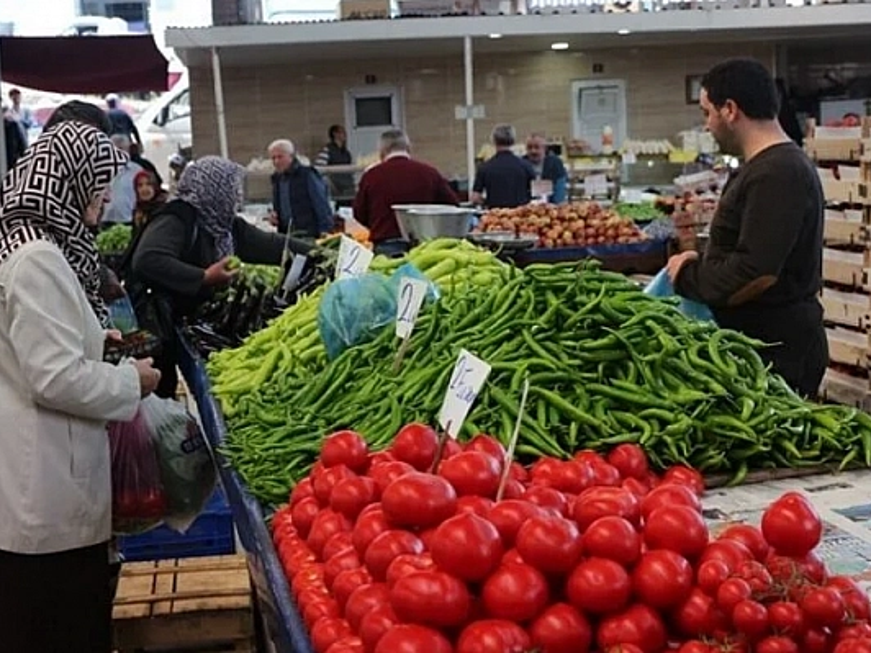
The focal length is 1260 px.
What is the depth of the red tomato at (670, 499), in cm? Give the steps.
Endpoints: (641, 503), (697, 497)
Physical size ≈ 8.8 cm
Size in pixels = √((697 − 641)² + (503 − 497)²) = 56 px
Depth = focal length × physical size / size in pixels = 1260 × 8.8 / 56 = 198.0 cm
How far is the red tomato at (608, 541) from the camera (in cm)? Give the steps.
Endpoints: (582, 541), (641, 541)
Physical size ≈ 8.5 cm
Size in pixels = 641 − 582 = 59 px
Depth = focal length × physical size / size in pixels = 1260 × 8.5 / 59 = 181.5 cm
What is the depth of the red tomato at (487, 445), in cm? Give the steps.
Endpoints: (464, 444), (505, 456)
Physical size ≈ 7.9 cm
Size in pixels = √((505 − 464)² + (456 − 444)²) = 43 px
Depth = focal length × physical size / size in pixels = 1260 × 7.9 / 43 = 231.5 cm
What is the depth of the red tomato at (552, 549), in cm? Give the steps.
Endpoints: (514, 547), (581, 547)
Physical size ≈ 9.5 cm
Size in pixels = 581 − 514 = 67 px
Depth = focal length × physical size / size in pixels = 1260 × 9.5 / 67 = 178.7 cm
